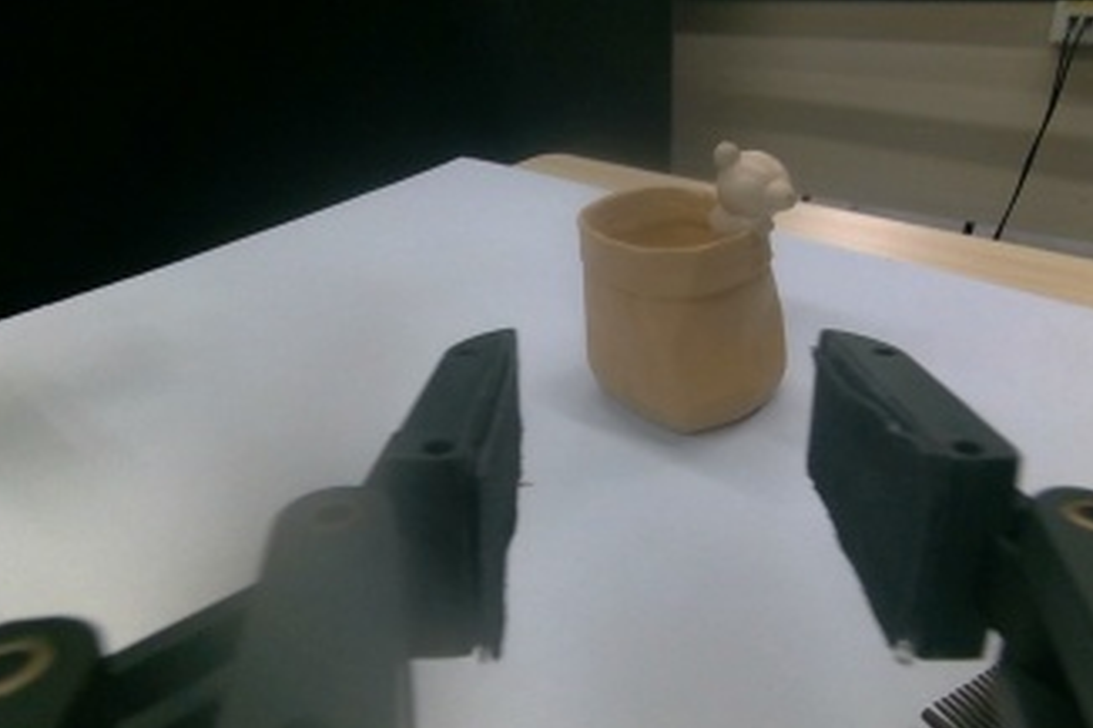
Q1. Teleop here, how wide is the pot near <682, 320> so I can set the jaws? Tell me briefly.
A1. Probably around 0.074 metres.

